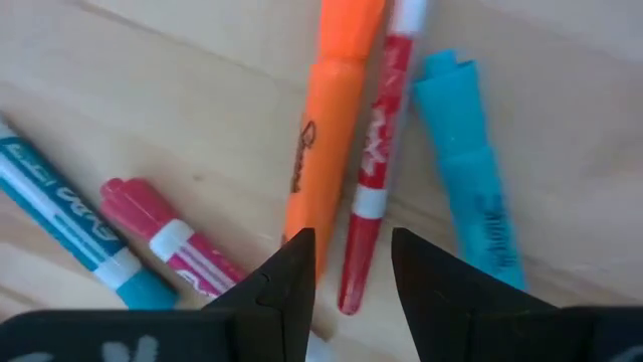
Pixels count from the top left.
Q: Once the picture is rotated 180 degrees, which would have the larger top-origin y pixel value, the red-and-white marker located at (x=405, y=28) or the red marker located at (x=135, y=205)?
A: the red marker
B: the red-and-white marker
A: B: the red-and-white marker
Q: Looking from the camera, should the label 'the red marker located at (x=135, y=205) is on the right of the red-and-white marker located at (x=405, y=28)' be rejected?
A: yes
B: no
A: A: yes
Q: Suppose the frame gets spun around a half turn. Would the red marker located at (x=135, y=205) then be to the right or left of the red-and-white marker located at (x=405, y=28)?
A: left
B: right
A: B: right
